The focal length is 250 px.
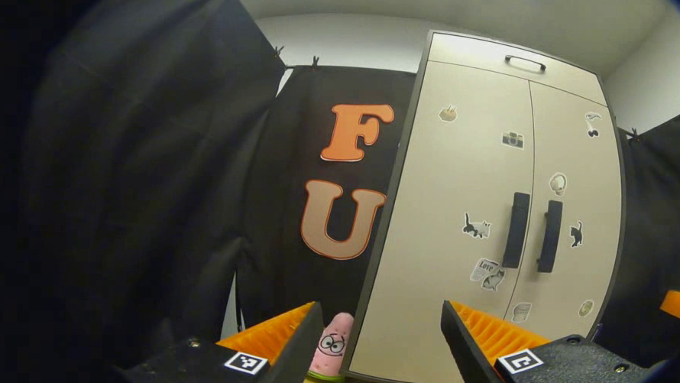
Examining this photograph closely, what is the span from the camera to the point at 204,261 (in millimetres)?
742

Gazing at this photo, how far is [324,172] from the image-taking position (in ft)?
3.27

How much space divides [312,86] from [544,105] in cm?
101.7

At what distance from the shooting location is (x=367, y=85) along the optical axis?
103.0 centimetres

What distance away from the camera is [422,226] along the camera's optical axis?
41.4 cm

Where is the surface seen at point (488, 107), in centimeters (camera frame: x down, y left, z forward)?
(-20.8, -31.2, 42.5)

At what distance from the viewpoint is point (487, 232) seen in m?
0.38

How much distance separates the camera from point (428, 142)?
1.463 feet

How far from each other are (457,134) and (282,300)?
1.01 m

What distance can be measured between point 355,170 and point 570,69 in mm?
883

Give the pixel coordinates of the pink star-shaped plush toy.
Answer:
(333,349)

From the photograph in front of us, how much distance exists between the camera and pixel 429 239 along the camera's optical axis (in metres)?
0.41

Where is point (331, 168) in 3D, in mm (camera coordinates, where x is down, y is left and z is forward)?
(-105, 37, 994)

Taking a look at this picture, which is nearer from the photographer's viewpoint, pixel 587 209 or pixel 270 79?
pixel 587 209

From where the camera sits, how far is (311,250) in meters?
0.97

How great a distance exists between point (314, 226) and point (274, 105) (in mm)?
673

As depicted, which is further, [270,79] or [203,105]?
[270,79]

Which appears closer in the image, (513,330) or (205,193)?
(513,330)
